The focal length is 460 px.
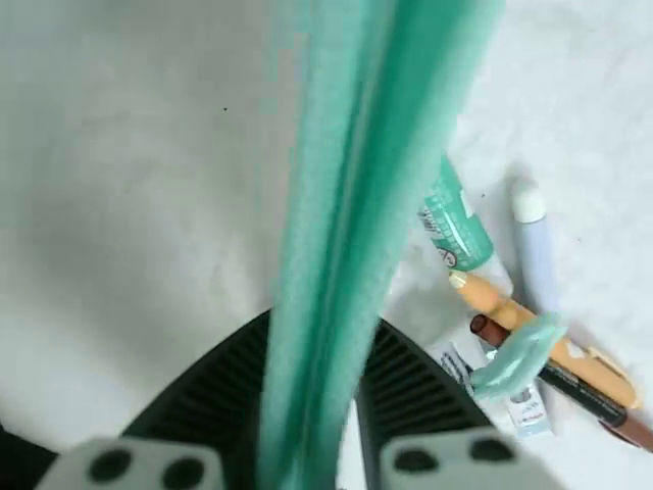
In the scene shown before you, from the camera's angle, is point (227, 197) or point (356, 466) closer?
point (227, 197)

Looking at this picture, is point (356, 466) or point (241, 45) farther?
point (356, 466)

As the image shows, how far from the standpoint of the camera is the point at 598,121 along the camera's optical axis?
7.01 inches

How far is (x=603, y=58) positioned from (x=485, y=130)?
0.153 feet

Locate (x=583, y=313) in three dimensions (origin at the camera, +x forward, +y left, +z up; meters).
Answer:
(0.222, -0.118, -0.033)

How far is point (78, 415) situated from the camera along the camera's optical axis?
260 millimetres

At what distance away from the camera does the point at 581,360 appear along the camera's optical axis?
0.686 feet

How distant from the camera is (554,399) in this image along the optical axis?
235 millimetres

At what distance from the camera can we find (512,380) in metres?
0.190

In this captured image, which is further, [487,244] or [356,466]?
[356,466]

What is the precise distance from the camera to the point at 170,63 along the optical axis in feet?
0.560

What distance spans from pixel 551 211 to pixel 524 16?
0.079 m

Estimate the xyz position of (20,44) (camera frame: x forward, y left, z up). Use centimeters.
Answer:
(16.9, 11.6, 7.4)

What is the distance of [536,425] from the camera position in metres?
0.237

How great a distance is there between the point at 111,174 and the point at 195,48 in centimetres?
6.4

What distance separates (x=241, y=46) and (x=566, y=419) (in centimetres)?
24.2

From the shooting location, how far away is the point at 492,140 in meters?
0.182
